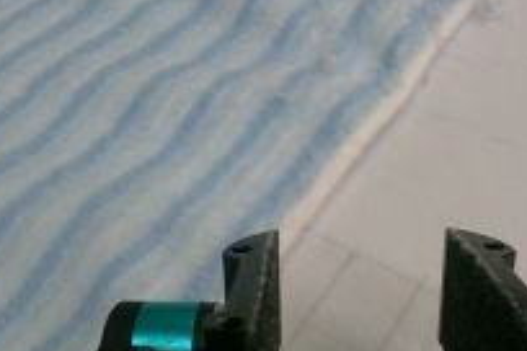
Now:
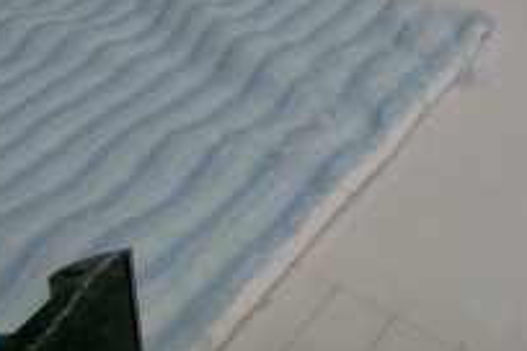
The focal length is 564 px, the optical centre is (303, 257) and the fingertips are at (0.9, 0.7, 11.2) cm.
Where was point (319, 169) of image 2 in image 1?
[328, 117]
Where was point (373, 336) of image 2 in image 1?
[398, 308]
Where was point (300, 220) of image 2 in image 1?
[311, 178]
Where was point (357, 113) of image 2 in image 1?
[365, 52]
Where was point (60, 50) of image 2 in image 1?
out of view
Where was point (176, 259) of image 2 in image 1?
[174, 226]
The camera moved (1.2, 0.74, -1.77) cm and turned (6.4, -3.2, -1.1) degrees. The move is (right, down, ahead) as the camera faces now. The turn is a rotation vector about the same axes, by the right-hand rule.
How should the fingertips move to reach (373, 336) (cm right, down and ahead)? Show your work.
Match in image 1: (398, 308)
Lens distortion: small
With the camera's turn undone = (398, 308) rotated by (-6.4, 3.2, 1.1) degrees = (431, 376)
Disparity in x = 431 - 373 = 58 px
Pixels from centre = 431 - 303 = 128 px
Depth = (focal length * move right - pixels from centre * move ahead) / disparity = (564 * 1.2 - 128 * (-1.77)) / 58 = (676.8 - (-226.56)) / 58 = 903.36 / 58 = 15.6 cm
Right of the camera = (x - centre x) * depth / focal length = (373 - 303) * 15.6 / 564 = 1.9 cm
Down from the camera = (y - centre y) * depth / focal length = (336 - 257) * 15.6 / 564 = 2.2 cm
From the fingertips = (right, down, depth) - fingertips = (1.9, 2.2, 15.6) - (0.9, 0.7, 11.2) = (1.0, 1.5, 4.4) cm
Between the fingers? no
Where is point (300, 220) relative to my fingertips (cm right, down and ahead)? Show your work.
Match in image 1: (311, 178)
Lens distortion: small
With the camera's turn undone = (311, 178) rotated by (-6.4, 3.2, 1.1) degrees = (343, 242)
Disparity in x = 343 - 300 = 43 px
Pixels from centre = 343 - 303 = 40 px
Depth = (focal length * move right - pixels from centre * move ahead) / disparity = (564 * 1.2 - 40 * (-1.77)) / 43 = (676.8 - (-70.8)) / 43 = 747.6 / 43 = 17.4 cm
Right of the camera = (x - centre x) * depth / focal length = (300 - 303) * 17.4 / 564 = -0.1 cm
Down from the camera = (y - centre y) * depth / focal length = (220 - 257) * 17.4 / 564 = -1.1 cm
From the fingertips = (right, down, depth) - fingertips = (-0.1, -1.1, 17.4) - (0.9, 0.7, 11.2) = (-1.0, -1.8, 6.2) cm
Between the fingers? no
